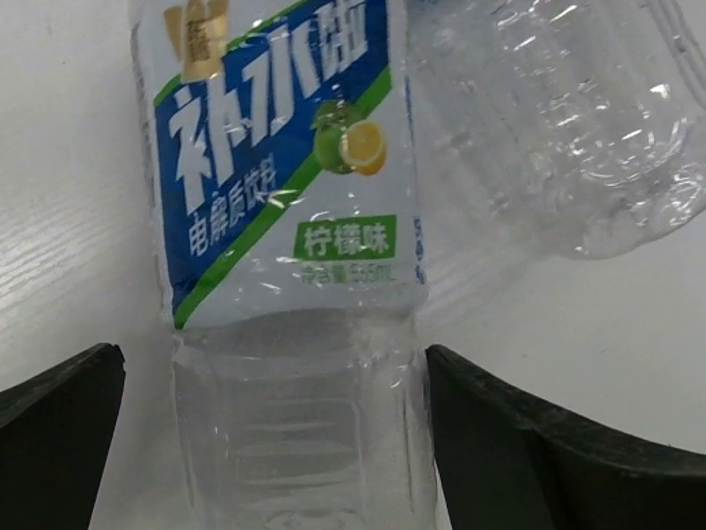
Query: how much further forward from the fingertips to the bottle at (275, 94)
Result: 17 millimeters
